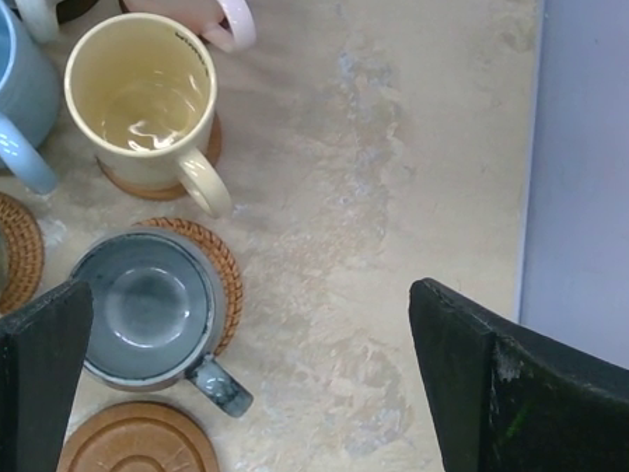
Is a left pan the correct fix for the grey-blue cup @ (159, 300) being off-centre? yes
Taking x to grow rightward, would the offset dx = x_centre - x_object for the grey-blue cup be negative or positive? positive
